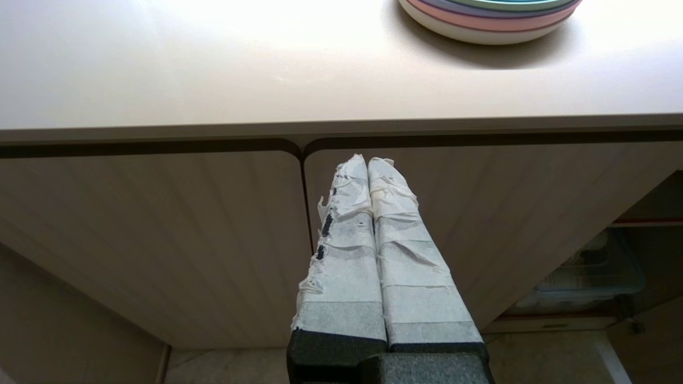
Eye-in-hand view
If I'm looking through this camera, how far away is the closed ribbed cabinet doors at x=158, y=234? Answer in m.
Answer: 0.470 m
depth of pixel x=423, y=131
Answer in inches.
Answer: 13.7 in
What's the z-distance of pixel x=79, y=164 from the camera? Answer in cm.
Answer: 35.5 cm
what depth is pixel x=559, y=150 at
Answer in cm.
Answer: 36.9 cm
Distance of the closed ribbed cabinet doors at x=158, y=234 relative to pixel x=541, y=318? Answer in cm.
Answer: 98.4 cm
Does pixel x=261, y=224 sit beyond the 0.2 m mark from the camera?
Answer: yes
